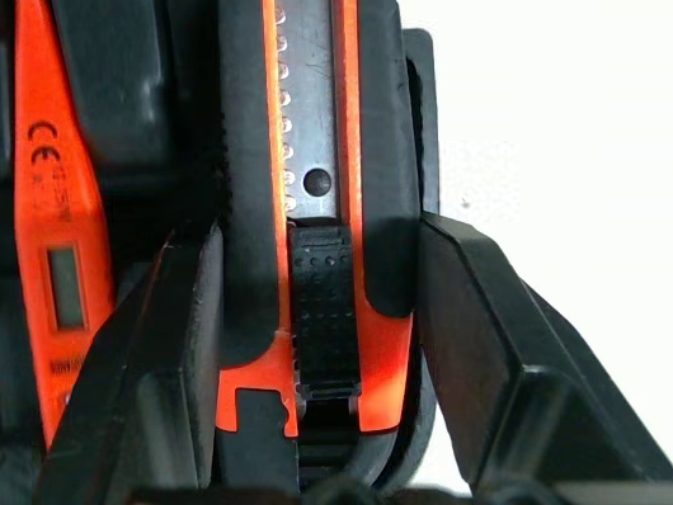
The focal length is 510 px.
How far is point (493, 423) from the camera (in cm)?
6.6
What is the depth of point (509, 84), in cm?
13.5
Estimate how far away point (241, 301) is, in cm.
9.6
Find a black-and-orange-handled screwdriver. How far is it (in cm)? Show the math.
Location: (62, 239)
Opposite edges: (16, 218), (102, 208)
Size in the image = √((102 - 16)² + (218 - 208)²) = 87 px
Physical size ≈ 1.7 cm
Depth = focal length × physical size / size in the image = 510 × 1.7 / 87 = 10.0 cm
